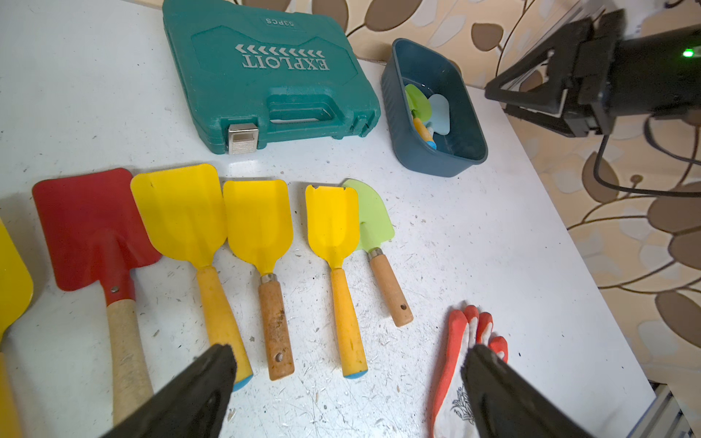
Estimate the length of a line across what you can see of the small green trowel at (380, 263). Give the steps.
Real size ≈ 18.2 cm
Edge pixels: (362, 182), (395, 325)
Size in the image = sqrt((395 - 362)^2 + (325 - 182)^2) = 147 px
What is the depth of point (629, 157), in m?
0.51
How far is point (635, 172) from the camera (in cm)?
50.8
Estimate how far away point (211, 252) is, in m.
0.24
